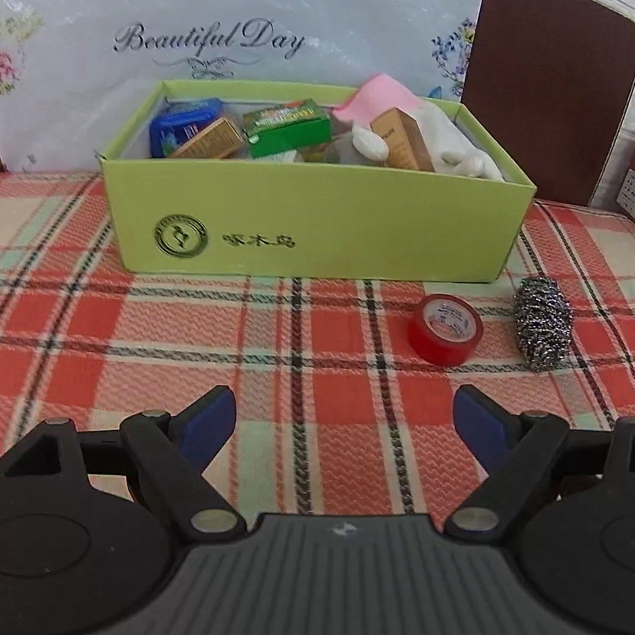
<question>How far should the jaws open to grab the red tape roll at pixel column 444, row 331?
Options: 20 mm | 43 mm | 9 mm | 4 mm</question>
<answer>43 mm</answer>
<question>Tell me the distance from the viewpoint to the red tape roll at pixel column 444, row 331.
Options: 266 mm | 514 mm | 71 mm | 138 mm</question>
<answer>266 mm</answer>
<question>what is distance of the green box at pixel column 248, row 217 to the camera
Options: 265 mm | 469 mm | 827 mm</question>
<answer>265 mm</answer>
